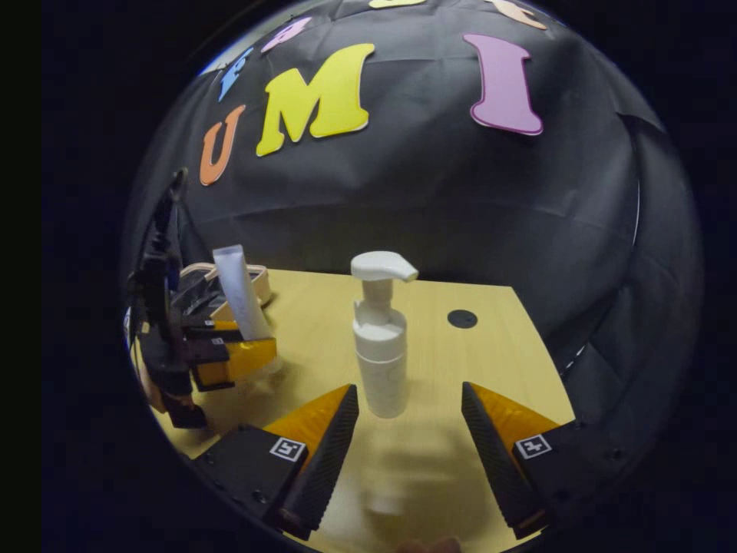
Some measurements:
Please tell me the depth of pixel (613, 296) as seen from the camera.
around 49.5 centimeters

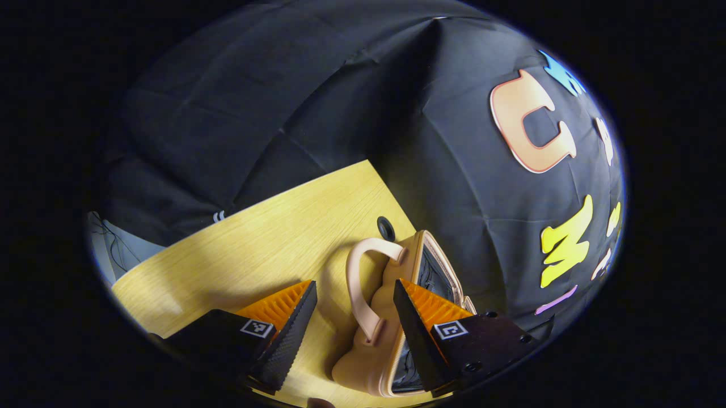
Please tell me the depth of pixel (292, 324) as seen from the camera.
around 6.9 centimeters

